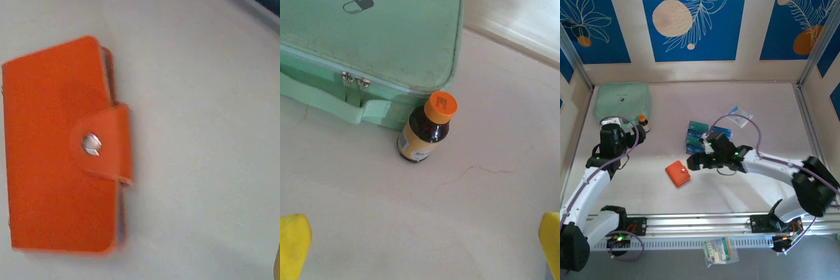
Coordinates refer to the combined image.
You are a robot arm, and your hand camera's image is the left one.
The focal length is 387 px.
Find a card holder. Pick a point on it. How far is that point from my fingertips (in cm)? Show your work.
Where the fingertips would meet: at (109, 254), depth: about 9.4 cm
Card holder: at (68, 146), depth: about 18.7 cm
Ahead = object depth - fingertip depth = 18.7 - 9.4 = 9.3 cm
Right of the fingertips: about -1.9 cm
Down from the fingertips: about -1.9 cm
Total distance = sqrt(ahead^2 + right^2 + down^2) = sqrt(9.3^2 + (-1.9)^2 + (-1.9)^2) = 9.7 cm
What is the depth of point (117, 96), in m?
0.194
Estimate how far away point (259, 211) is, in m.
0.155
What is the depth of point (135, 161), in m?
0.187
